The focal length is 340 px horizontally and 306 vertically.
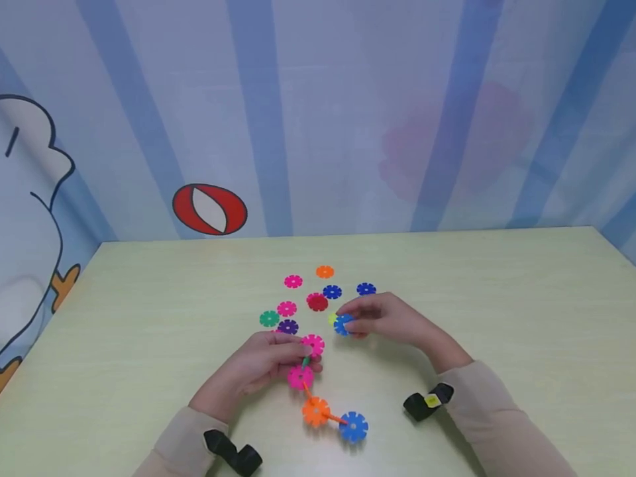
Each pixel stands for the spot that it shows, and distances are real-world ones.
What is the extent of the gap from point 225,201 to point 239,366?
34.8 cm

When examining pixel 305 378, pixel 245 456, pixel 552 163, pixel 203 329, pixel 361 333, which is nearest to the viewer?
pixel 245 456

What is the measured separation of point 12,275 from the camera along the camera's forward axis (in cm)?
46.2

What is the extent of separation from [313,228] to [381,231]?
0.452 ft

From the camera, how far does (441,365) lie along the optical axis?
40.8 centimetres

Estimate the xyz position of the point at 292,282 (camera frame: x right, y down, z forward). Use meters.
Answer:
(-0.047, 0.085, 0.607)

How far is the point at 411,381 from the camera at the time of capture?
18.75 inches

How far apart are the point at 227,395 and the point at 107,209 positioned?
0.467 meters

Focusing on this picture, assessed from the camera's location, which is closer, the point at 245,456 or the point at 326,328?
the point at 245,456

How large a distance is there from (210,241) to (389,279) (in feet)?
1.178

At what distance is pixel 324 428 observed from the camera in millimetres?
425

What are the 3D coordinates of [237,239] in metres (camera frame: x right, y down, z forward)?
(-0.166, 0.003, 0.695)

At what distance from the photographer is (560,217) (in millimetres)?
711

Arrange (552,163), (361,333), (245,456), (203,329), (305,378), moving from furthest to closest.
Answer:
(552,163)
(203,329)
(361,333)
(305,378)
(245,456)

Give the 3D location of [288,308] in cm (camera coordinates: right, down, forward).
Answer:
(-5.0, 12.9, 56.4)

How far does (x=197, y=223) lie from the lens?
66.1cm

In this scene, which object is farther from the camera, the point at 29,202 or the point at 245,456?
the point at 29,202

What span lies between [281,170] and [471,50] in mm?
323

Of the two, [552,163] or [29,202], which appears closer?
[29,202]

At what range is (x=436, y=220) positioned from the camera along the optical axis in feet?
2.254

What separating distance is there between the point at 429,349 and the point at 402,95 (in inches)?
14.97

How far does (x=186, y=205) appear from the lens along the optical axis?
2.066 ft

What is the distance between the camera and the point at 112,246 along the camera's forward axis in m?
0.668
